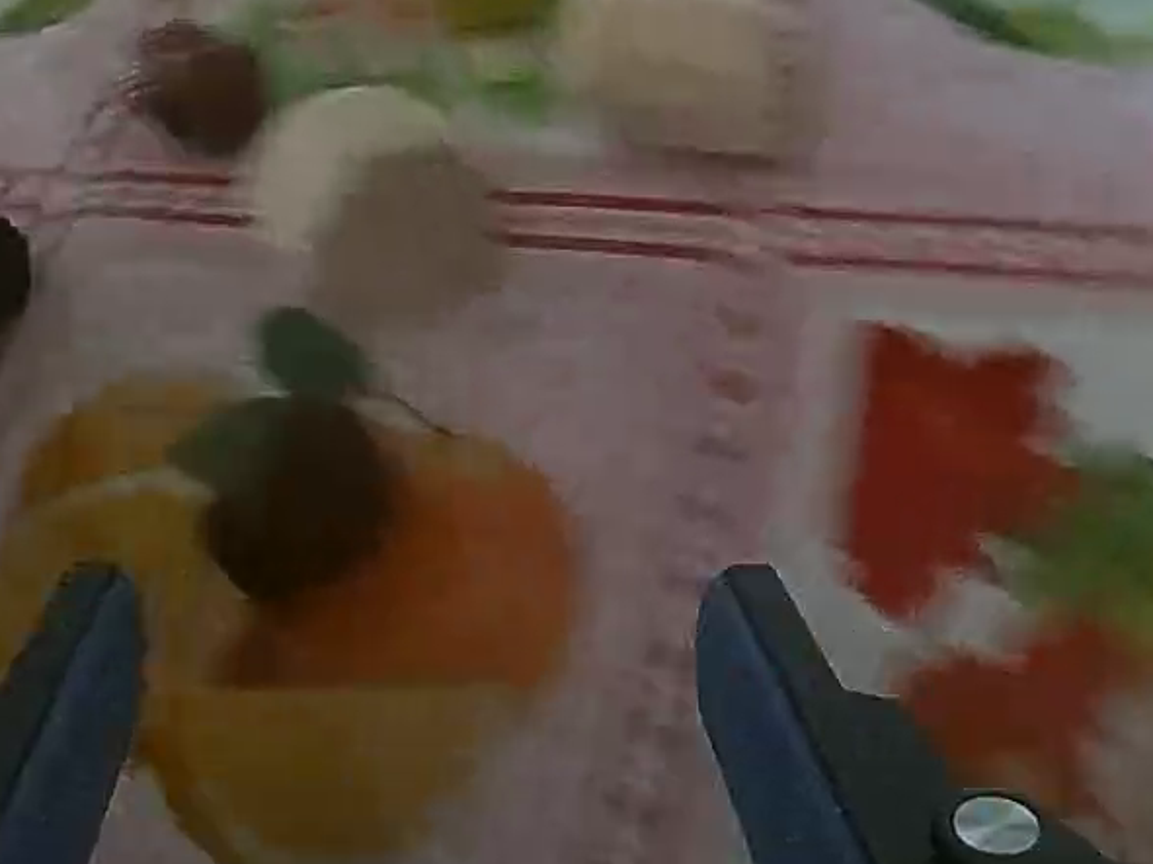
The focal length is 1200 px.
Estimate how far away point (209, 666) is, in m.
0.149
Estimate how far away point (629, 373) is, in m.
0.158
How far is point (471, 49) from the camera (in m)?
0.204
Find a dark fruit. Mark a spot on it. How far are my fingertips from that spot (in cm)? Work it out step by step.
Where the fingertips would meet: at (416, 609), depth ≈ 12.9 cm
Dark fruit: at (301, 506), depth ≈ 14.8 cm
Ahead = object depth - fingertip depth = 14.8 - 12.9 = 1.9 cm
Right of the fingertips ≈ -1.4 cm
Down from the fingertips ≈ -0.8 cm
Distance = √(ahead² + right² + down²) = √(1.9² + (-1.4)² + (-0.8)²) = 2.5 cm
